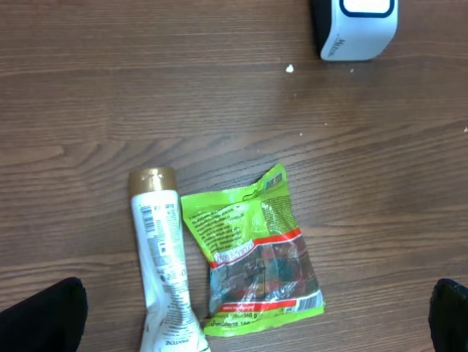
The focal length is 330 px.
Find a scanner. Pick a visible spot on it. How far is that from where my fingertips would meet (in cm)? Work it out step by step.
Where the fingertips would meet: pixel (250, 297), depth ~ 9.5 cm
Scanner: pixel (358, 24), depth ~ 38.6 cm
Ahead = object depth - fingertip depth = 38.6 - 9.5 = 29.1 cm
Right of the fingertips ~ 12.5 cm
Down from the fingertips ~ -22.1 cm
Distance = sqrt(ahead**2 + right**2 + down**2) = sqrt(29.1**2 + 12.5**2 + (-22.1)**2) = 38.6 cm
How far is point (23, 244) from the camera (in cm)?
33.2
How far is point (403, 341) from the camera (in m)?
0.394
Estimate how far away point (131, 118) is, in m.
0.377
